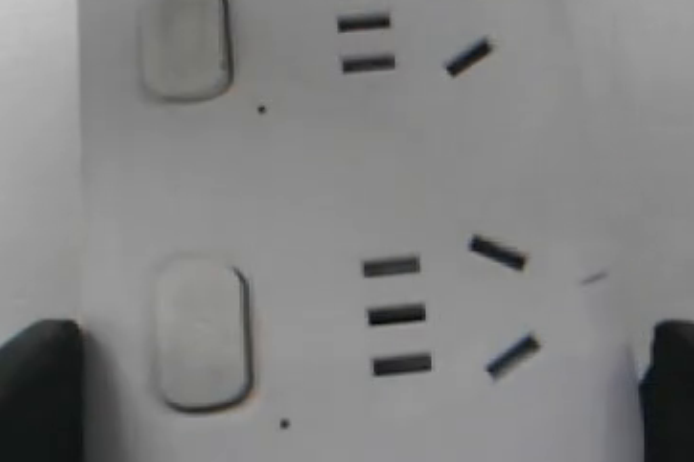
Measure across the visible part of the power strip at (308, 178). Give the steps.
Actual size ≈ 6.4 cm
Edges: (85, 184), (589, 171)
Size in the image = √((589 - 85)² + (184 - 171)²) = 504 px
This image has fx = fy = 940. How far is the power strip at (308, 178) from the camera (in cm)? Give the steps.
Distance from the camera = focal length · actual size / size in the image = 940 · 6.4 / 504 = 11.9 cm
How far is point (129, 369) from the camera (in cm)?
11.4
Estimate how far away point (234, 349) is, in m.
0.114
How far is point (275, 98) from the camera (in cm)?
12.2
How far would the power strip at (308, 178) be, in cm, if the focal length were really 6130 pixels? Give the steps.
Distance from the camera = focal length · actual size / size in the image = 6130 · 6.4 / 504 = 77.8 cm
